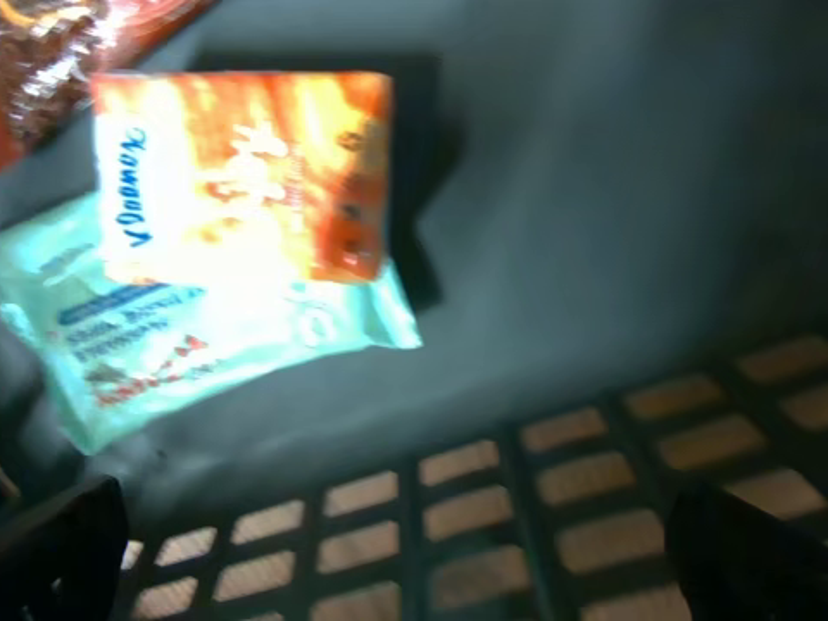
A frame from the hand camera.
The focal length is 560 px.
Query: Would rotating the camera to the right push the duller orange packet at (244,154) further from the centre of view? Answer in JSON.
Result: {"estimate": "yes"}
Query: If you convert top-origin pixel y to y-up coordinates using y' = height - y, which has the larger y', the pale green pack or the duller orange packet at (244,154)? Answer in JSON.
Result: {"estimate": "the duller orange packet"}
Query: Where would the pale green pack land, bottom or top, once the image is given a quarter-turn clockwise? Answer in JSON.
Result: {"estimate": "top"}
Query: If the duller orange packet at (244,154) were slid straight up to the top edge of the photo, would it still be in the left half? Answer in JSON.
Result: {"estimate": "yes"}
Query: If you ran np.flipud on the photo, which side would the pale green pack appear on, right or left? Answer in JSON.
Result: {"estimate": "left"}
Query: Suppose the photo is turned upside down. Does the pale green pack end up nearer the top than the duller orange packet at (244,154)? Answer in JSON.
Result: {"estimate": "yes"}
